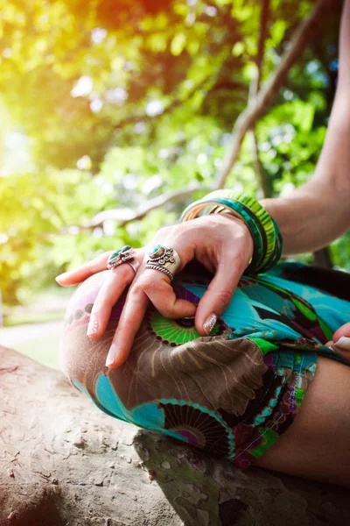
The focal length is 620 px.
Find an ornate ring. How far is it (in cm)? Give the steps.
Location: (164, 260)
Endpoints: (149, 252), (178, 268)
Apparent size = sqrt((178 - 149)**2 + (268 - 252)**2) = 33 px
True size ~ 2.3 cm
Depth = focal length * true size / apparent size = 620 * 2.3 / 33 = 43.2 cm
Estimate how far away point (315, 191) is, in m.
0.592
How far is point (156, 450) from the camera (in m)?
0.440
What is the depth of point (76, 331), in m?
0.431
